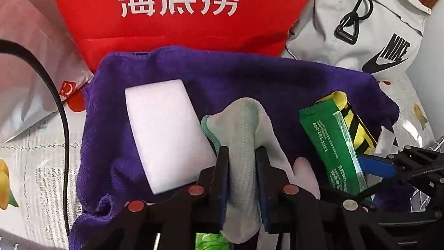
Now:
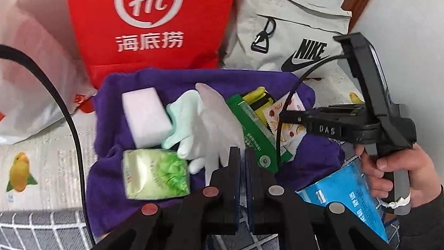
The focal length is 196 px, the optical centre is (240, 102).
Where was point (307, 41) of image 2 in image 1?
[396, 37]
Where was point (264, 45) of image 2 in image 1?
[351, 32]
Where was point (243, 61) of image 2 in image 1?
[318, 50]
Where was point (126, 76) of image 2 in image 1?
[135, 58]
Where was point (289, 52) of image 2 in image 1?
[377, 47]
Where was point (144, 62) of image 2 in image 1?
[165, 36]
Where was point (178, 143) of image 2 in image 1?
hidden
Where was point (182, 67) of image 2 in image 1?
[229, 50]
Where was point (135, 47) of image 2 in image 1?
[150, 10]
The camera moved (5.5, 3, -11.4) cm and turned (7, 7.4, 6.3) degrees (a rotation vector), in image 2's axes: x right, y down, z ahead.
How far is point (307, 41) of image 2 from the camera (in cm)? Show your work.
Same point in image 1: (396, 37)
Lens distortion: too large to triangulate
Depth by eye ≈ 35.5 cm
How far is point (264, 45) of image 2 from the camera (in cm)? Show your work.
Same point in image 1: (351, 32)
Lens distortion: too large to triangulate
Depth by eye ≈ 32.9 cm
